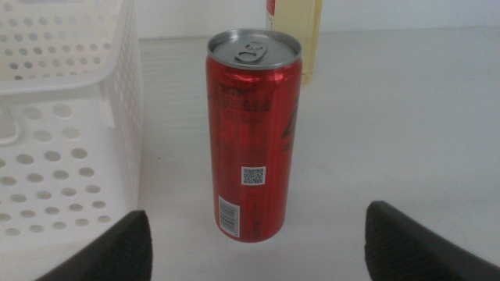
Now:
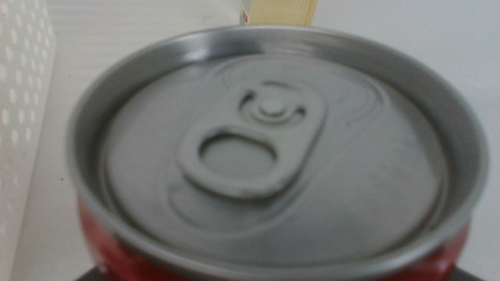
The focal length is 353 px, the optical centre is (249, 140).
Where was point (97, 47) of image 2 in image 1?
[169, 88]
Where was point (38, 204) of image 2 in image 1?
[147, 169]
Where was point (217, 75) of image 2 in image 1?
hidden
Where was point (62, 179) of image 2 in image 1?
[159, 157]
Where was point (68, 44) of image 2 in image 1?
[150, 88]
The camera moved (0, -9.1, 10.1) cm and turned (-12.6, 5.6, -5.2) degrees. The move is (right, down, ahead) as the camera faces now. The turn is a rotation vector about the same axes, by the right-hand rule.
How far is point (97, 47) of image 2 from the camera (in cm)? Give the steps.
Same point in image 1: (169, 88)
Lens distortion: small
Without the rotation = (169, 88) rotated by (12.6, -5.6, 5.2) degrees = (135, -8)
Shift in y = -8 − 47 = -55 px
Pixels from centre = -8 − 140 = -148 px
Depth = (focal length × move down − pixels from centre × move ahead) ÷ shift = (353 × (-9.1) − (-148) × 10.1) ÷ (-55) = (-3212.3 − (-1494.8)) ÷ (-55) = -1717.5 ÷ (-55) = 31.2 cm
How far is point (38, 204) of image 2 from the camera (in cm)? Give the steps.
Same point in image 1: (147, 169)
Lens distortion: small
Without the rotation = (147, 169) rotated by (12.6, -5.6, 5.2) degrees = (108, 79)
Shift in y = 79 − 204 = -125 px
Pixels from centre = 79 − 140 = -61 px
Depth = (focal length × move down − pixels from centre × move ahead) ÷ shift = (353 × (-9.1) − (-61) × 10.1) ÷ (-125) = (-3212.3 − (-616.1)) ÷ (-125) = -2596.2 ÷ (-125) = 20.8 cm
